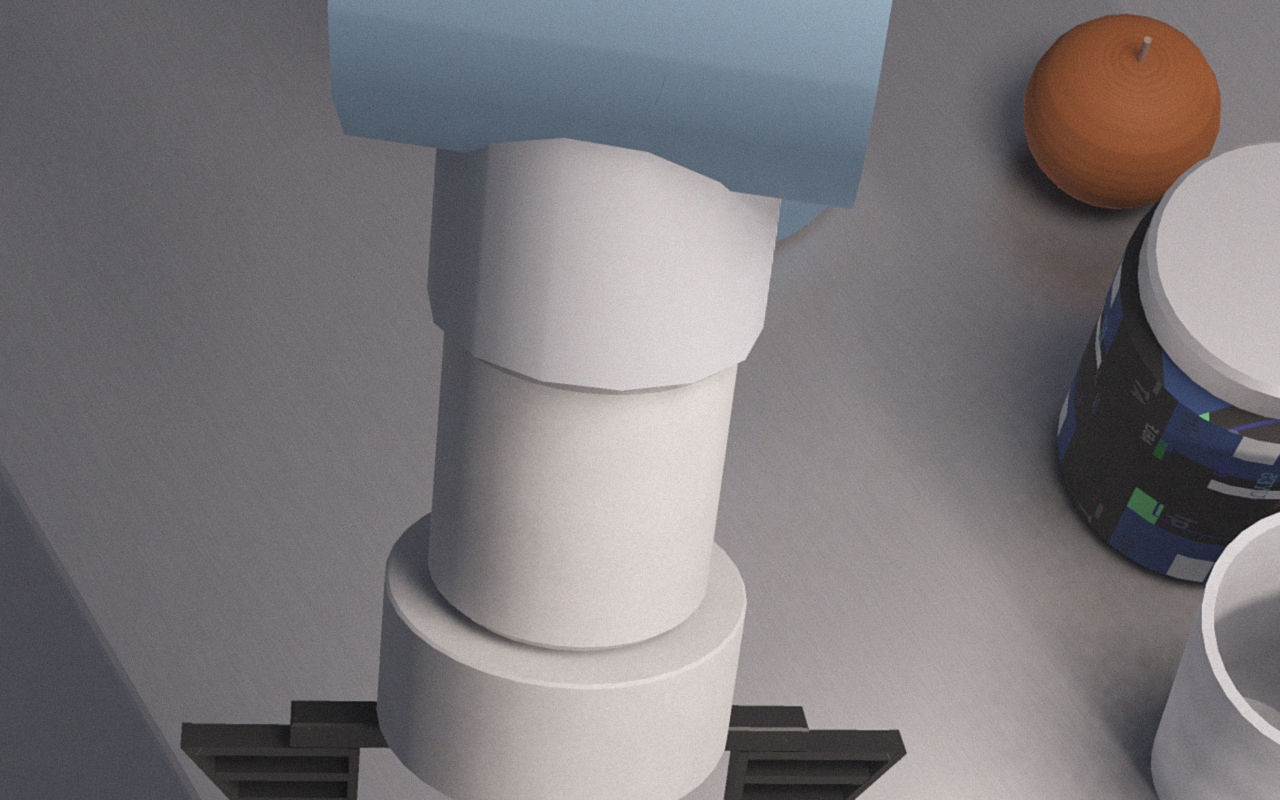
> What is the true 3D distance from point (x=114, y=248) to point (x=1161, y=641) in inches?
~13.5 in
> What depth would a depth sensor at the camera report for point (x=1100, y=314) in inches?
27.0 in from the camera.
> the depth at point (x=422, y=50) in inches?
The depth is 15.0 in.
> depth check: point (x=213, y=312) vs point (x=1217, y=768), which is farther
It's point (x=213, y=312).
> Depth estimate for point (x=114, y=248), please. In inches, please.
30.0 in.
